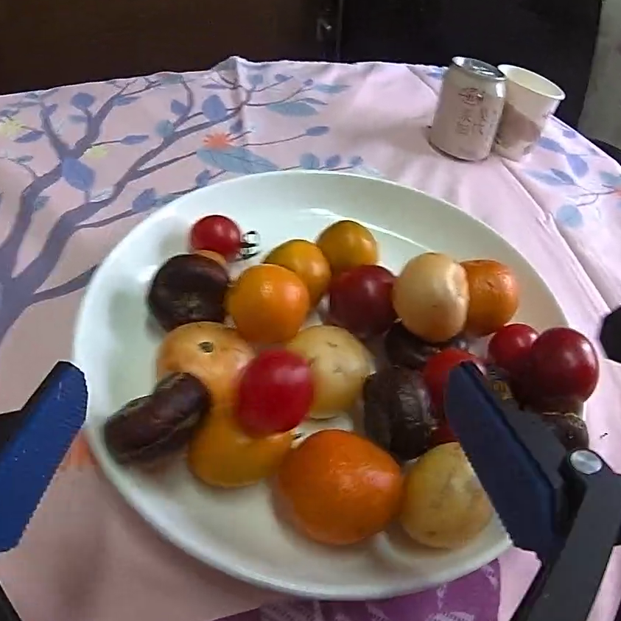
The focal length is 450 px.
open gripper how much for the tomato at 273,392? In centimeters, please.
2.6cm.
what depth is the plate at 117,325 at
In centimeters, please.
21.0cm.
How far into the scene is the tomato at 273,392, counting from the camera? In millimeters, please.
143mm.
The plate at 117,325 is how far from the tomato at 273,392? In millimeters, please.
101mm.
